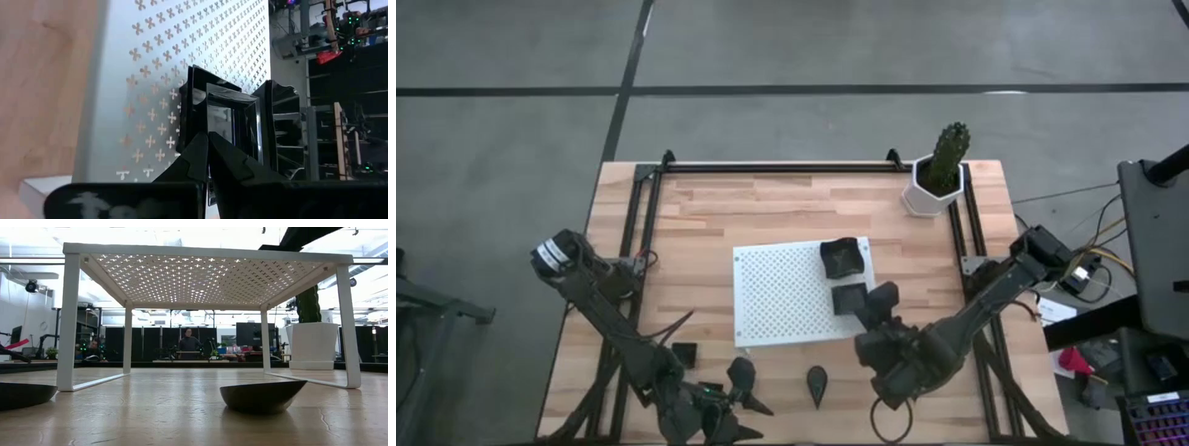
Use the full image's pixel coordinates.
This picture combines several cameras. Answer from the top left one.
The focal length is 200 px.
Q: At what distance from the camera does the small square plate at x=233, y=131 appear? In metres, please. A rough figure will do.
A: Roughly 0.15 m from the viewpoint.
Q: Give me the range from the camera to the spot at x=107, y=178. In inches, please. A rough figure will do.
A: Roughly 4 in from the viewpoint.
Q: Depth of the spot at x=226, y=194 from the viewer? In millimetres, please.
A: I'd estimate 77 mm.
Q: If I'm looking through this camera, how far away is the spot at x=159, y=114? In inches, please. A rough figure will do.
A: About 5 in from the camera.
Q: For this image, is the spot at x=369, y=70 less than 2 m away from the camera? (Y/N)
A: N
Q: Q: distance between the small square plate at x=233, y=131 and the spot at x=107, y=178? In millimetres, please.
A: Somewhere around 90 mm.
